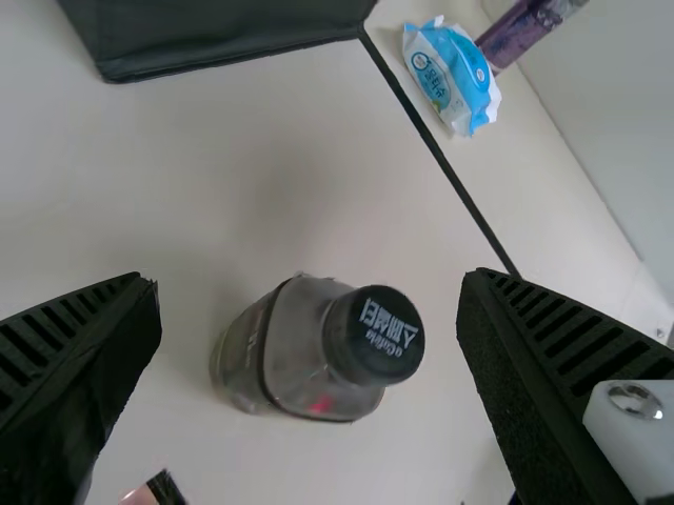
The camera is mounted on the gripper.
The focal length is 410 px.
the spot at x=451, y=336 observed depth = 40 cm
depth reading for the spot at x=182, y=428 = 26 cm
the spot at x=152, y=390 depth value = 26 cm
